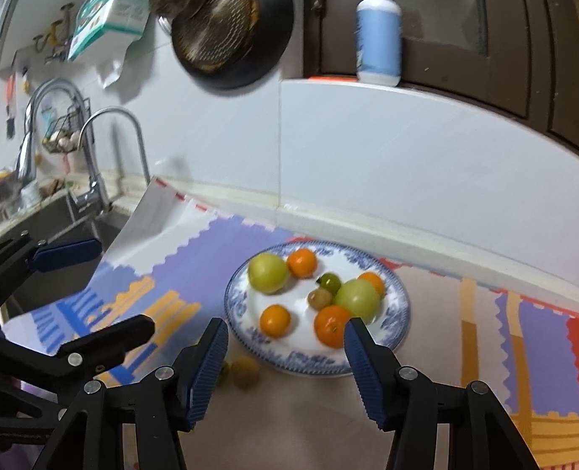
Query: Give me the direct distance from the spot at pixel <410, 330> to the spot at pixel <407, 95>. [m]
Result: The distance is about 0.280 metres.
Query: Say the depth of the spot at pixel <180, 237>. [m]
Result: 0.425 metres, roughly.
Query: Q: distance between the spot at pixel <180, 237> and the spot at pixel <94, 271>, in m?
Result: approx 0.182 metres
Query: Which of these is closer to the viewer: the spot at pixel <94, 271> or the spot at pixel <407, 95>?
Result: It looks like the spot at pixel <407, 95> is nearer.
